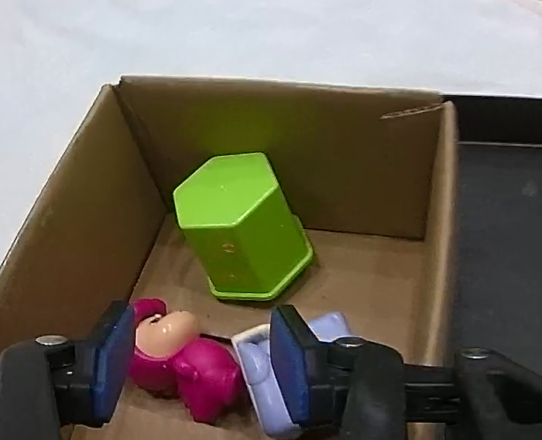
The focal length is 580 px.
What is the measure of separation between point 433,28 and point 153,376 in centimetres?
32.1

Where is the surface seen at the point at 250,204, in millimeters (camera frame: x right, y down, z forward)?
(-9, -7, 248)

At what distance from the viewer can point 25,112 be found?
44.3 centimetres

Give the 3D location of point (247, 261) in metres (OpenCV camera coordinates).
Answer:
(-0.010, 0.019, 0.257)

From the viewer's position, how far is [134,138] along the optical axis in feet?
0.924

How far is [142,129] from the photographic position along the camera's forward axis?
0.276 metres

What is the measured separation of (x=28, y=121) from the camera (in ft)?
1.421

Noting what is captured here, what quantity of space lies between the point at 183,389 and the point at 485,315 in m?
0.147

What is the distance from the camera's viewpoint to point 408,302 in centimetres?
27.1

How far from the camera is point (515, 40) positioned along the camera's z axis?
38.3cm

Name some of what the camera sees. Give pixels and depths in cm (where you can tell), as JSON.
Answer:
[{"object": "cardboard box", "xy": [61, 240], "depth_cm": 23.1}, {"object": "upright green hexagonal container", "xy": [239, 224], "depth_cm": 24.5}, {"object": "lilac toy", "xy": [262, 375]}]

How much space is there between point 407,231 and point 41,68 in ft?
1.196

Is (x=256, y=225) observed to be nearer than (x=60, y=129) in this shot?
Yes

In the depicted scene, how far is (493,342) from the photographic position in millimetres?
259

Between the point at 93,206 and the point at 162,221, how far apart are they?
7.0cm

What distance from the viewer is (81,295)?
247 millimetres

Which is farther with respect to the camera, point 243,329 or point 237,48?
point 237,48

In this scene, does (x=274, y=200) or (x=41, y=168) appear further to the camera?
(x=41, y=168)
